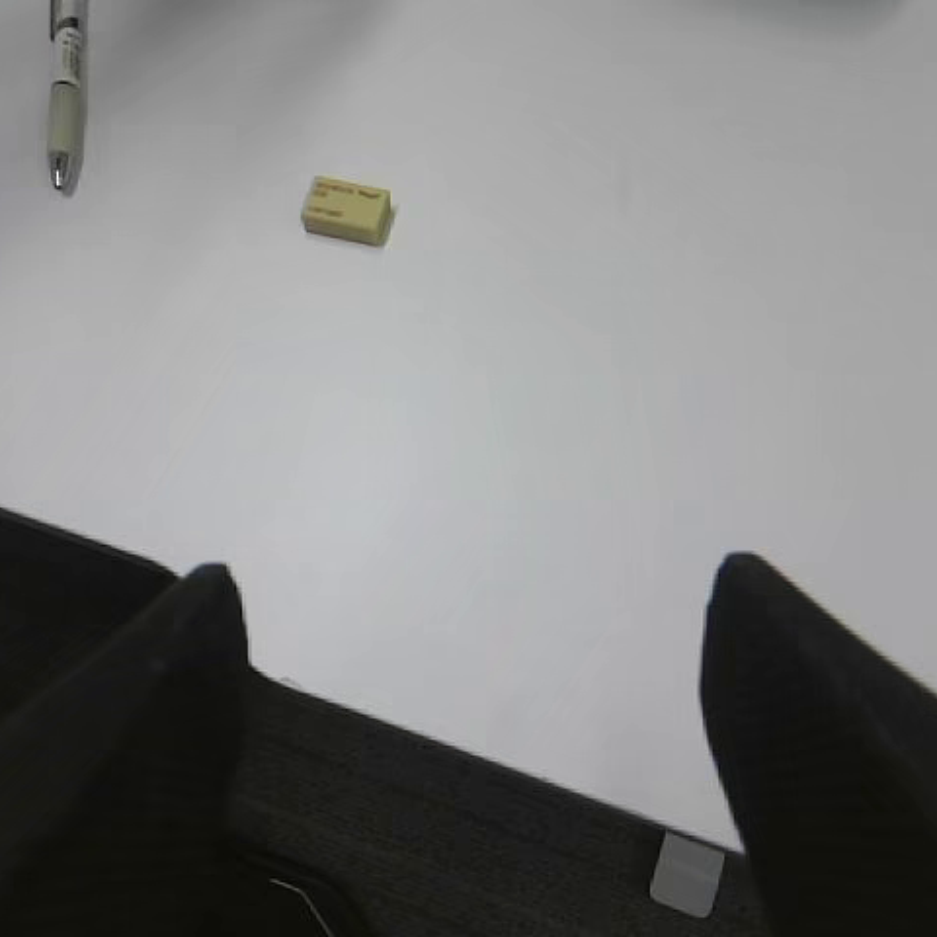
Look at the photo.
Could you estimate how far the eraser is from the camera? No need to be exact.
38 cm
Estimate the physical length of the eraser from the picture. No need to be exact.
3 cm
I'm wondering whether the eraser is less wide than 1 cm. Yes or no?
no
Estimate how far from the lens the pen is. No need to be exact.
41 cm
